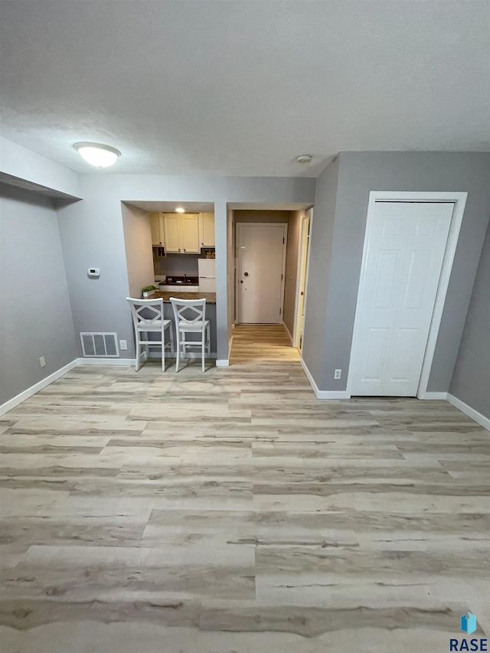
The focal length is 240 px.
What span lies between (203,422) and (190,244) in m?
3.72

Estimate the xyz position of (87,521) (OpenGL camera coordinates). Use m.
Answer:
(-0.92, -1.15, -1.44)

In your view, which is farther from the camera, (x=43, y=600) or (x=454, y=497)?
(x=454, y=497)

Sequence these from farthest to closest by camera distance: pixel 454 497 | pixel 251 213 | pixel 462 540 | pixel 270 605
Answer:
pixel 251 213
pixel 454 497
pixel 462 540
pixel 270 605

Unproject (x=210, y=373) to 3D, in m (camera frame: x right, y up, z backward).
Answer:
(-0.46, -0.65, -3.33)

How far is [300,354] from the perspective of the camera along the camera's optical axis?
3.95m

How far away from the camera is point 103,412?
2.44 meters

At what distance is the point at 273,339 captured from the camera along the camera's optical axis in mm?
4734

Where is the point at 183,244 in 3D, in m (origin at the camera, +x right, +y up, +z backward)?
(-1.24, 1.65, -4.92)

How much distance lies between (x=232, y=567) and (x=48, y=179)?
3604mm

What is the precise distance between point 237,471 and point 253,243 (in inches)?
175

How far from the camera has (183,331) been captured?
335cm

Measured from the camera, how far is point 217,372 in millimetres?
3375

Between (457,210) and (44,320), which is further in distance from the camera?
(44,320)

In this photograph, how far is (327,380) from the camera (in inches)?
107

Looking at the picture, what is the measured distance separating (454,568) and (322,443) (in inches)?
37.7

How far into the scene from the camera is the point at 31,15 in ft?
3.26

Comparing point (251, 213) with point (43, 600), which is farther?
point (251, 213)

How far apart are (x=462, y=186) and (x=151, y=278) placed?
4.06 m

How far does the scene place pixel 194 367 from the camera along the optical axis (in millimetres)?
3541

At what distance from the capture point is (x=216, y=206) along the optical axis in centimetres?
306

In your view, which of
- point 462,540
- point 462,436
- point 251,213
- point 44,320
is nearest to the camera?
point 462,540

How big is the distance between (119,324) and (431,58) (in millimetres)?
3685
